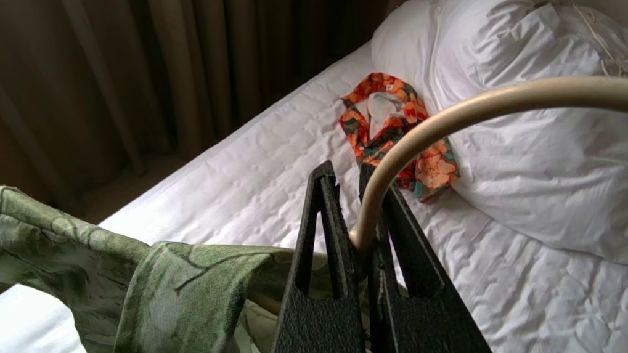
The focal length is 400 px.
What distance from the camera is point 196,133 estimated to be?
188.8cm

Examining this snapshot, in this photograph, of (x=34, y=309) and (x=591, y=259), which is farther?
(x=591, y=259)

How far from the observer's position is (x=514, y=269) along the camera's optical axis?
2.933 feet

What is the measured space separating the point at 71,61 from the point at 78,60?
2.7cm

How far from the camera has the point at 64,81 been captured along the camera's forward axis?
1.660 metres

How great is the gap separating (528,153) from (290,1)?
141.4cm

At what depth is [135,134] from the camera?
1.981 m

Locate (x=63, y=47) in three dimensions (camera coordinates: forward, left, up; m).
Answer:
(1.587, 0.988, 0.508)

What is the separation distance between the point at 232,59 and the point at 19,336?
4.628 ft

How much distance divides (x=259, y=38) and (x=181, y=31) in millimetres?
394

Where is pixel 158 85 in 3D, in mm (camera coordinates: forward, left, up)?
(1894, 731, 427)

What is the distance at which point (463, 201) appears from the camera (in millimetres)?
1023

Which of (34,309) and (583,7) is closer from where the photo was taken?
(34,309)

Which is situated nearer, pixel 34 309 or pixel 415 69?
pixel 34 309

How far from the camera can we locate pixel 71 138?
181.3cm

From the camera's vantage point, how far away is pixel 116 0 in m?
1.589

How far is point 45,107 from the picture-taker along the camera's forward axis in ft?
5.468
